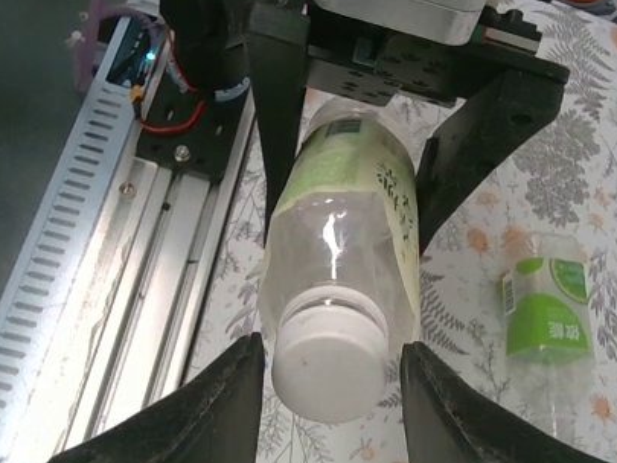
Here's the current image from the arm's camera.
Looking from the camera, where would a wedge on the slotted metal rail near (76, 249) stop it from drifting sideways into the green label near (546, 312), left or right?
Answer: right
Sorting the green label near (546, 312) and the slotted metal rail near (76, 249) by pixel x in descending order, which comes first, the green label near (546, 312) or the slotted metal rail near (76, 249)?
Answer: the green label
